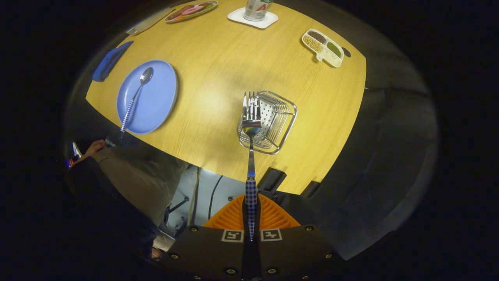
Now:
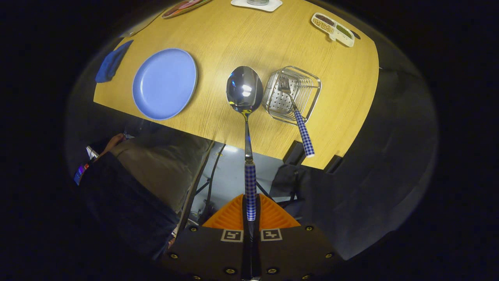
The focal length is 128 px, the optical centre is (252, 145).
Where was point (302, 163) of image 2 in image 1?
[278, 189]
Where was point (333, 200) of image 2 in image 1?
[312, 222]
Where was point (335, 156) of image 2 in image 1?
[312, 182]
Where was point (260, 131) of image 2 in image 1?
[234, 156]
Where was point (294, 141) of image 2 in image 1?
[269, 168]
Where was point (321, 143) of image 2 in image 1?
[298, 169]
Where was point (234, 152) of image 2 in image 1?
[210, 175]
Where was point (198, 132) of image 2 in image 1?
[173, 152]
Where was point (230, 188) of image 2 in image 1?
[206, 207]
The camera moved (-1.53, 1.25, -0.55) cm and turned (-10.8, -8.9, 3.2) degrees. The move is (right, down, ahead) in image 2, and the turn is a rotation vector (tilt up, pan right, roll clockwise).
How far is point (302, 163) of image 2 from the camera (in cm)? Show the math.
Match in image 1: (278, 189)
Lens distortion: too large to triangulate
Depth by eye: about 37.1 cm
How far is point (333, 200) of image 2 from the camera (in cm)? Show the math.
Match in image 1: (312, 222)
Lens distortion: too large to triangulate
Depth by eye: about 66.5 cm
